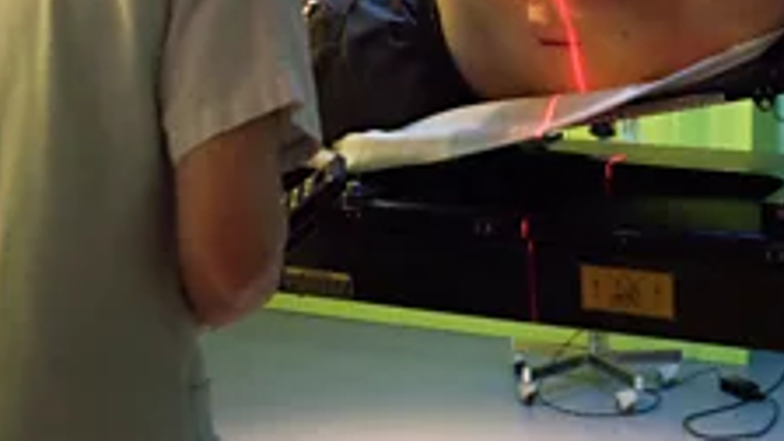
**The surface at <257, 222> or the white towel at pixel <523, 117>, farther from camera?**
The white towel at pixel <523, 117>

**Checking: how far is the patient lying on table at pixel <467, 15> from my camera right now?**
2.87 m

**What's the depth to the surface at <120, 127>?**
2.13 m

